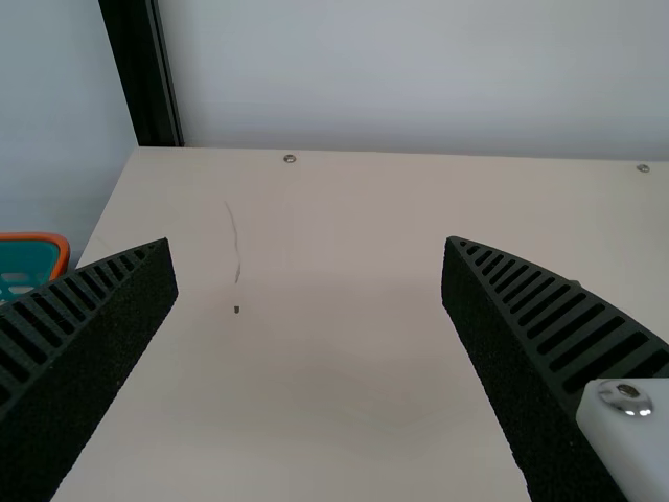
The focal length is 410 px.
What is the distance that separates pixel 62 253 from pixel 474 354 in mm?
385

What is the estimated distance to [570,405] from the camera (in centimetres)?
6.8

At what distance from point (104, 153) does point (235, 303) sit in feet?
1.076

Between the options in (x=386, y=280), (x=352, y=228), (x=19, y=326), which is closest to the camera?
(x=19, y=326)

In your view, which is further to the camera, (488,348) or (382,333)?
(382,333)

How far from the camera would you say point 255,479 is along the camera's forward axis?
227mm

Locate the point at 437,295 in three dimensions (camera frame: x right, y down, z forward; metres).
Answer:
(0.084, 0.042, 0.334)

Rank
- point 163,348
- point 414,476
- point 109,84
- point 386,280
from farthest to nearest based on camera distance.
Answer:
point 109,84
point 386,280
point 163,348
point 414,476

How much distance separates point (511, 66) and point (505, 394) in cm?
47.7

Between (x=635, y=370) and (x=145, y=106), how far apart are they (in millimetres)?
464

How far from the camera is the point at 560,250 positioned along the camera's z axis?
38.6 centimetres

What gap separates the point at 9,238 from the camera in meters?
0.394

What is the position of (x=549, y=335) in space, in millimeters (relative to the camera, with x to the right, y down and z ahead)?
(43, 18, 81)

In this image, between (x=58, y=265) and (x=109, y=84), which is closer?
(x=58, y=265)

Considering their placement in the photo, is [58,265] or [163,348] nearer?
[163,348]

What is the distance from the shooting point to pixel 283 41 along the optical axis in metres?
0.430

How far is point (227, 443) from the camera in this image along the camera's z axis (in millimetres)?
239

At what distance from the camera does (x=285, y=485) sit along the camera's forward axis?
226mm

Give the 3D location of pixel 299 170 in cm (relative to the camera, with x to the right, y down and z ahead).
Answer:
(-3.8, -7.9, 44.2)

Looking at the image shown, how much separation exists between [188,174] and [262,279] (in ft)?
0.543

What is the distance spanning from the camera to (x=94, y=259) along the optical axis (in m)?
0.330

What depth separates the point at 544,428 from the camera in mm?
74

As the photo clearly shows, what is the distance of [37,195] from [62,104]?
0.149 meters
